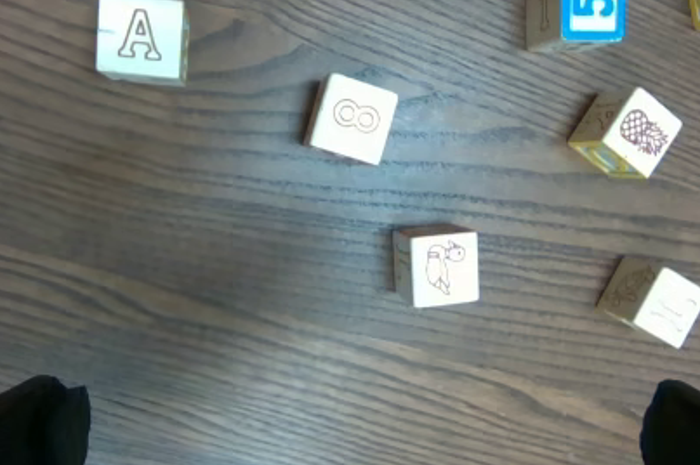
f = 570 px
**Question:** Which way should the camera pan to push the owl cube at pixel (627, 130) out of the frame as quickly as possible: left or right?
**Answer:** left

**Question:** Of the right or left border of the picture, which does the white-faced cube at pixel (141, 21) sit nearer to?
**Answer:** left

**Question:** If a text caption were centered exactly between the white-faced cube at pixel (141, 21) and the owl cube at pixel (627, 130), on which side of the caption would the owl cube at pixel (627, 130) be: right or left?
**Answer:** right

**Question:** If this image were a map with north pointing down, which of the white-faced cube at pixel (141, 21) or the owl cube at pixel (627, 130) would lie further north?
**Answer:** the owl cube

